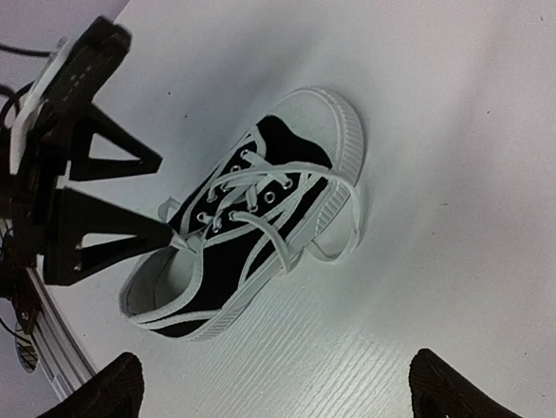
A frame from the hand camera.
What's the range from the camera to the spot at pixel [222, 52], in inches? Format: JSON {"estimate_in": 13.8}
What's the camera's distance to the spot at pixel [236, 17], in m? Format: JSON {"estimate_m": 0.356}
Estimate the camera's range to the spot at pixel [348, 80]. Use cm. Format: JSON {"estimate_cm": 28.0}
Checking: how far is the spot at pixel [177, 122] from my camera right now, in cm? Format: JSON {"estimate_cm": 35.3}
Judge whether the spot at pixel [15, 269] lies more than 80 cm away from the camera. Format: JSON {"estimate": false}
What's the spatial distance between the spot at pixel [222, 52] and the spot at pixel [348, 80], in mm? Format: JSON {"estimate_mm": 161}
